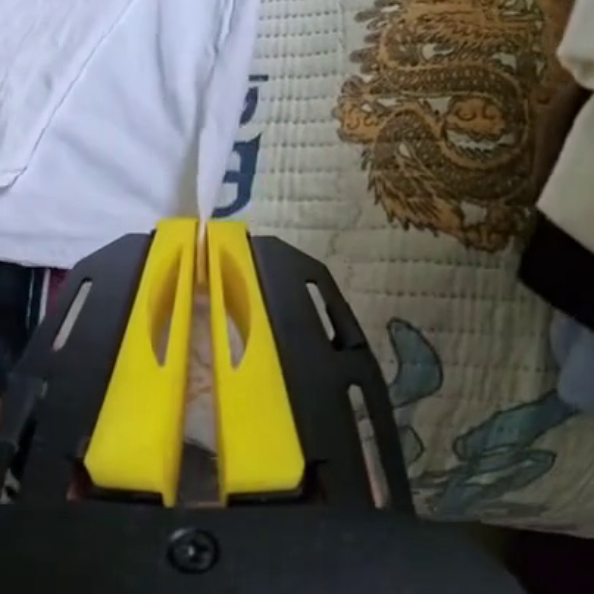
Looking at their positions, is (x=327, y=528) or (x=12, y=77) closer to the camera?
(x=327, y=528)

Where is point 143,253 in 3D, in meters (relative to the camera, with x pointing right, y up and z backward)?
(-0.038, 0.010, -0.098)

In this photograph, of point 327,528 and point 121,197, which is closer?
point 327,528

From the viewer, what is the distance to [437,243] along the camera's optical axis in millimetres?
154

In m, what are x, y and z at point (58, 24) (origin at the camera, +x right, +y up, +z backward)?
(-0.136, 0.160, -0.184)

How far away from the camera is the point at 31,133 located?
176mm

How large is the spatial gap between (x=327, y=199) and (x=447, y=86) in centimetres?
7.1

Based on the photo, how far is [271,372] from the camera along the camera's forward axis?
0.258ft

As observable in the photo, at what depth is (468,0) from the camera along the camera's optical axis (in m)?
0.16

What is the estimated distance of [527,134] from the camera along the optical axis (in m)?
0.15

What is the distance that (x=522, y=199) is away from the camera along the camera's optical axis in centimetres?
15.1

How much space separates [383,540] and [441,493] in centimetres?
13.3

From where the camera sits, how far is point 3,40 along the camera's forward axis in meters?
0.19

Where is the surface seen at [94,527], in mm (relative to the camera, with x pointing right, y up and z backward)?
(-25, -32, -47)

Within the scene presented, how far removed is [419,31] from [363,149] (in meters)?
0.07

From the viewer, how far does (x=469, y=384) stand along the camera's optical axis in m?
0.15

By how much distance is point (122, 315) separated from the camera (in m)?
0.08

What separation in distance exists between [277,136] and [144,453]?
0.476 ft

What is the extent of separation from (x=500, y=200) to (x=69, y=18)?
24.5 cm

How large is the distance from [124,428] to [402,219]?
12.6 centimetres

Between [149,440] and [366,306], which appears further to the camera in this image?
[366,306]
